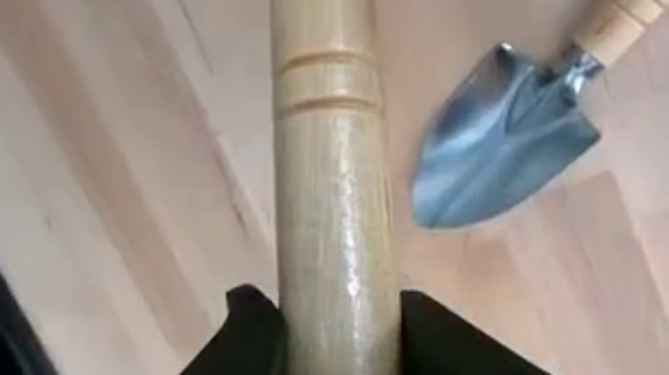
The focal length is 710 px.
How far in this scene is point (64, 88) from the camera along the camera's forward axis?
0.30 meters

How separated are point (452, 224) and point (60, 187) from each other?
6.81 inches

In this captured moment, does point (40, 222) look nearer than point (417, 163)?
No

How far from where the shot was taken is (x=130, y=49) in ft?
0.94

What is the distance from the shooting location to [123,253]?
1.044 ft

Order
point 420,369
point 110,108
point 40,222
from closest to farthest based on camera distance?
point 420,369
point 110,108
point 40,222

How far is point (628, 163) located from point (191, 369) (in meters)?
0.21

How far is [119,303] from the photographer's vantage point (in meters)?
0.33

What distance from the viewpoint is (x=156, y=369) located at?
1.100 feet

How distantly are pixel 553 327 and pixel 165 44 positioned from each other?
0.614 feet

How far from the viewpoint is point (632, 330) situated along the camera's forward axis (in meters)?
0.27

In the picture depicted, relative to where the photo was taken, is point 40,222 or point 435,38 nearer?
point 435,38

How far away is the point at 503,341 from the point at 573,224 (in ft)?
0.18

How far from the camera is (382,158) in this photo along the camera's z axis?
10.6cm

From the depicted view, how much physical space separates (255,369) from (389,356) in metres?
0.02

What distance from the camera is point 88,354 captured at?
1.123 ft

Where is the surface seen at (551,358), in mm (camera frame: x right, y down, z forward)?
(85, 67, 285)

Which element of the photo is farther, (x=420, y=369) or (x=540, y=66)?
(x=540, y=66)

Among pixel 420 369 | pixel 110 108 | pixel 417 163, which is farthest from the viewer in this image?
pixel 110 108

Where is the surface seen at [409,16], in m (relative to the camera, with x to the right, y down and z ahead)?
(0.025, -0.060, 0.256)

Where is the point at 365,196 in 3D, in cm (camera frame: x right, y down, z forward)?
(0.4, 0.1, 10.1)

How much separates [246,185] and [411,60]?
0.08 metres

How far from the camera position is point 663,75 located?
24.3 centimetres
